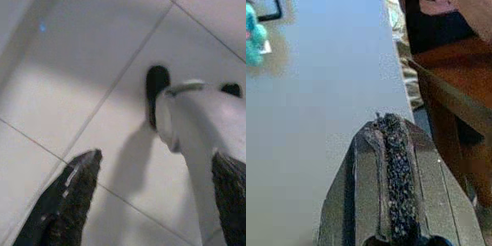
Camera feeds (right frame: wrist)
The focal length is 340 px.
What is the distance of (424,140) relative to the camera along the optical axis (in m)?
0.092

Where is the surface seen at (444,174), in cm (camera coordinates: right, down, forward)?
(1.8, 1.2, 8.4)

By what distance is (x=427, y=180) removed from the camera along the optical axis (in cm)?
8.0

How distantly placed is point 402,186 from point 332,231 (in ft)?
0.060

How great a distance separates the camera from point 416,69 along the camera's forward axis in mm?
658

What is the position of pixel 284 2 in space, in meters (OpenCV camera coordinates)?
(-0.118, -0.168, 0.452)

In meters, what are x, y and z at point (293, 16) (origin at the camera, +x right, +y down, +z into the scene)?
(-0.107, -0.152, 0.463)

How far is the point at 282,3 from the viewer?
1.484ft

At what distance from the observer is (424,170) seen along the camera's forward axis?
0.270 ft

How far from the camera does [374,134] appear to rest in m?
0.091

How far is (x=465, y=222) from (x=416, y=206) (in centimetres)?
1.2

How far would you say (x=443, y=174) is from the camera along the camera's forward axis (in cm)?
8.4

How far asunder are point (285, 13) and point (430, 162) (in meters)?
0.429

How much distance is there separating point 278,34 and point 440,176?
43.8 centimetres

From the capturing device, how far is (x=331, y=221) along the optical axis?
0.257 ft

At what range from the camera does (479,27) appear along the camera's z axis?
0.525m

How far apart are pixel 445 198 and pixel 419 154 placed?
0.50 inches
